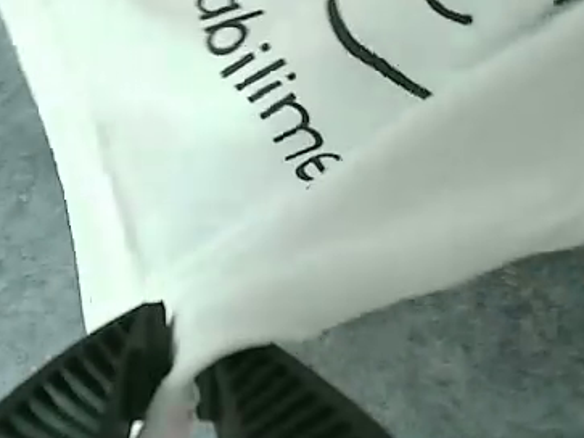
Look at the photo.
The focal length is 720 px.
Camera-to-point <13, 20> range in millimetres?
228

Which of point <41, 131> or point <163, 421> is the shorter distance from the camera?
point <163, 421>

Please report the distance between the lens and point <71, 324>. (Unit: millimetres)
248

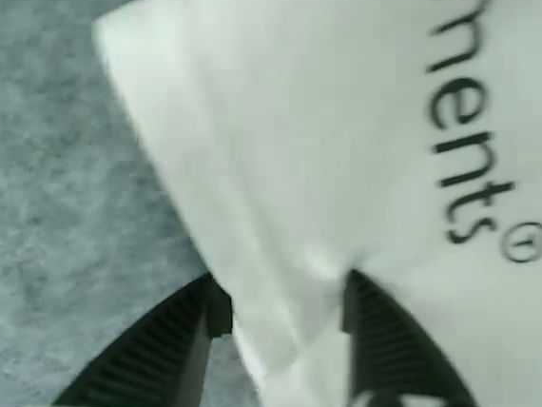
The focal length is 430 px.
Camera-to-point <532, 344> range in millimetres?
132

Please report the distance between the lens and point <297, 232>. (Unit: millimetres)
116

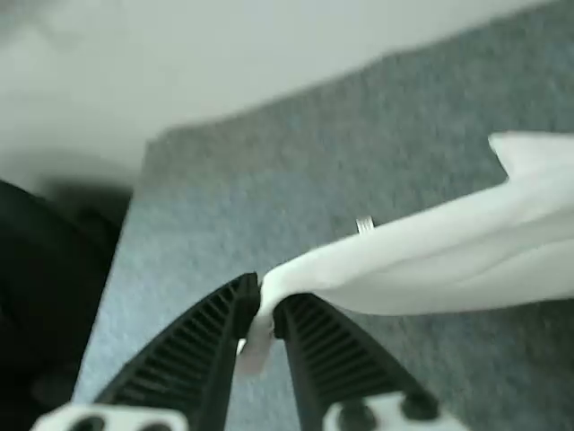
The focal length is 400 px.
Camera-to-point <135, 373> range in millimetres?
88

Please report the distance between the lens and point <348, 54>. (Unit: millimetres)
465

